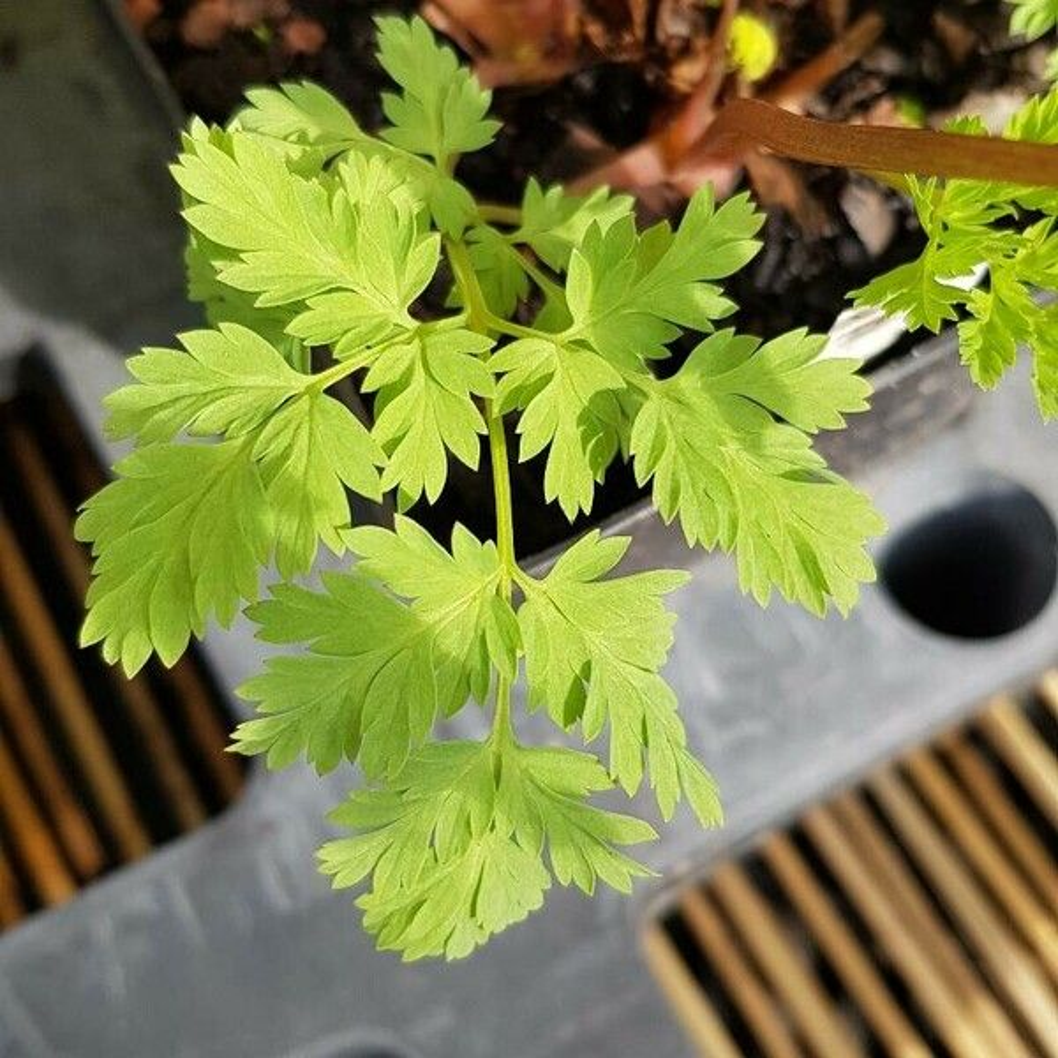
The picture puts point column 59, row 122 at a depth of 29.8 cm.
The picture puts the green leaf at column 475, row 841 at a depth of 22.7 cm.
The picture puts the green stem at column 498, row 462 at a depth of 23.0 cm.
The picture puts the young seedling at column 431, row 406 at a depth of 22.2 cm.
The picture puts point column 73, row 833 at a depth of 30.3 cm.
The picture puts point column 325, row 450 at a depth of 22.2 cm.
